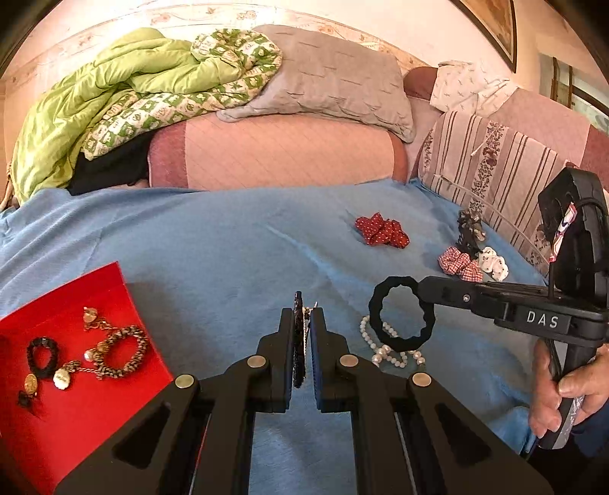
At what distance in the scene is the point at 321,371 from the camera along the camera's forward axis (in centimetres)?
7.5

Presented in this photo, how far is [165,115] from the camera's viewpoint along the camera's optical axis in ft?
1.310

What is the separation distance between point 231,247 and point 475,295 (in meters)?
0.304

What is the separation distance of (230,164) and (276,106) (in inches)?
7.34

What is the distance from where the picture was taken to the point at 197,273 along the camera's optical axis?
277 millimetres

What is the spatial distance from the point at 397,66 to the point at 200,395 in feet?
3.488

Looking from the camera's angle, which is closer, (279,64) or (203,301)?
(203,301)

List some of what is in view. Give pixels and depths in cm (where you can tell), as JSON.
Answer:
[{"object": "dark hair clip", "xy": [470, 229], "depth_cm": 45.6}, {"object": "green quilt", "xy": [114, 110]}, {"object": "checked scrunchie", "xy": [459, 265], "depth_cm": 33.4}, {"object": "red tray", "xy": [76, 404]}, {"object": "red dotted scrunchie", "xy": [381, 230], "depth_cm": 38.1}]

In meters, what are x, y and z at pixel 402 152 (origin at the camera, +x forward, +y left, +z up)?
(0.723, -0.353, 0.363)

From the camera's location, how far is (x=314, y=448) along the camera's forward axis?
0.447 feet

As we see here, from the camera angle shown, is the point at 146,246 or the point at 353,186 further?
the point at 353,186

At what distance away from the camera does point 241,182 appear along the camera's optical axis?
540 mm

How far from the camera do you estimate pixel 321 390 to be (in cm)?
6.8

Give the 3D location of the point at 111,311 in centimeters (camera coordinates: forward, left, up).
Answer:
(19.4, 21.7, -6.4)

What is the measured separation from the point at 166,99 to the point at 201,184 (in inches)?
9.46

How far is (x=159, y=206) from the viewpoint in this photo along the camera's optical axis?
1.288ft

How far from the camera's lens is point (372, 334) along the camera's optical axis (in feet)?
0.800

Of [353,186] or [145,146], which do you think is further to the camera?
[353,186]
